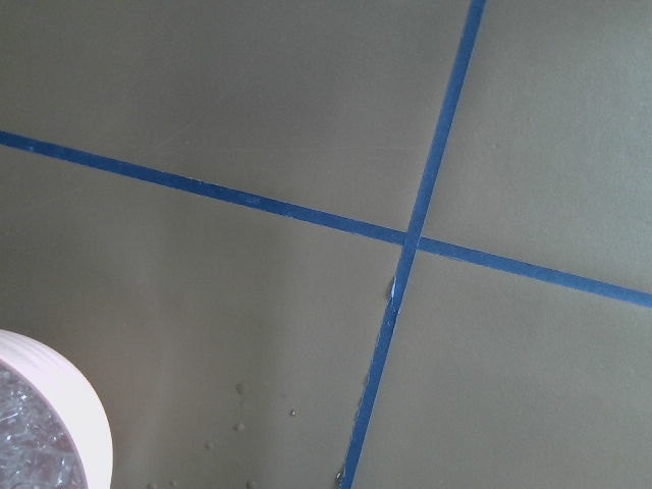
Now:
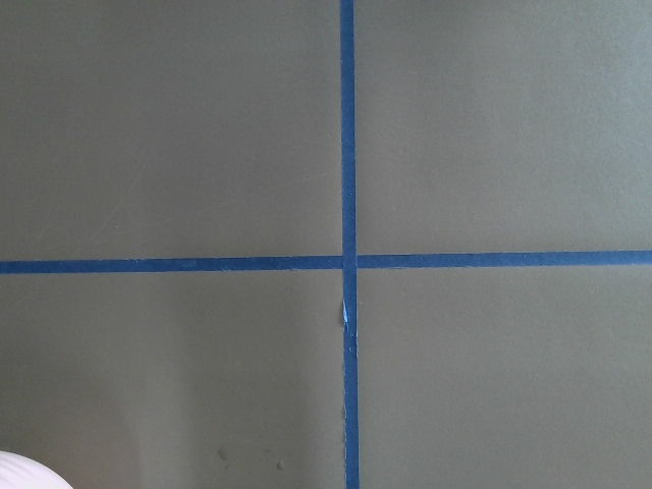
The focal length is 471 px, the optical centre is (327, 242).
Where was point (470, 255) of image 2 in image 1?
[528, 265]
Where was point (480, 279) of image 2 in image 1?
[530, 290]
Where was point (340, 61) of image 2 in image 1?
[461, 34]
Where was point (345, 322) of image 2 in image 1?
[391, 297]
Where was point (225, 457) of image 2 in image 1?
[242, 392]
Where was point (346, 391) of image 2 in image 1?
[374, 361]
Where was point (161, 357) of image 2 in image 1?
[202, 283]
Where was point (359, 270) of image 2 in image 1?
[418, 251]
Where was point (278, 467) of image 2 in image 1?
[291, 413]
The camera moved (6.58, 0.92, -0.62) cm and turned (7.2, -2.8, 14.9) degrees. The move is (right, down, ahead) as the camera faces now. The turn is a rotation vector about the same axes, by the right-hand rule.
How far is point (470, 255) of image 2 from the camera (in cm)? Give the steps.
Same point in image 1: (528, 265)
Lens distortion: small
Without the rotation = (528, 265) rotated by (-7.2, 2.8, -14.9) degrees = (564, 268)
Disparity in x = 564 - 470 = 94 px
Pixels from centre = 564 - 327 = 237 px
Depth = (focal length × move right - pixels from centre × move ahead) / disparity = (471 × 6.58 - 237 × (-0.62)) / 94 = (3099.18 - (-146.94)) / 94 = 3246.12 / 94 = 34.5 cm
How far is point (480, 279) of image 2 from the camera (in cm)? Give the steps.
Same point in image 1: (530, 290)
Lens distortion: small
Without the rotation = (530, 290) rotated by (-7.2, 2.8, -14.9) degrees = (574, 293)
Disparity in x = 574 - 480 = 94 px
Pixels from centre = 574 - 327 = 247 px
Depth = (focal length × move right - pixels from centre × move ahead) / disparity = (471 × 6.58 - 247 × (-0.62)) / 94 = (3099.18 - (-153.14)) / 94 = 3252.32 / 94 = 34.6 cm
